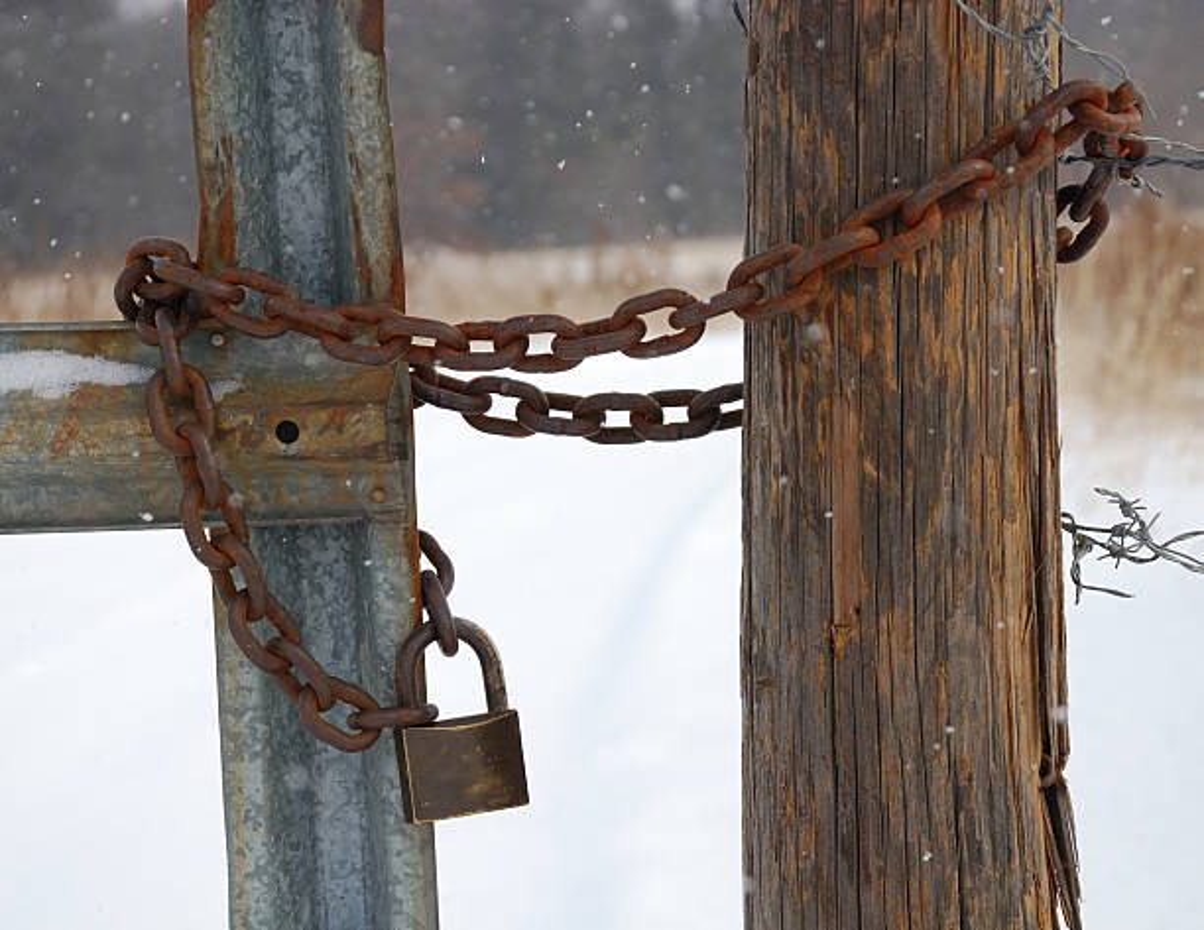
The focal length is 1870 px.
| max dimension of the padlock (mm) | 77 |
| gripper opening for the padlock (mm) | 48 |
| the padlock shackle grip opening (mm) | 41 |
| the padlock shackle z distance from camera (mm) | 754 |
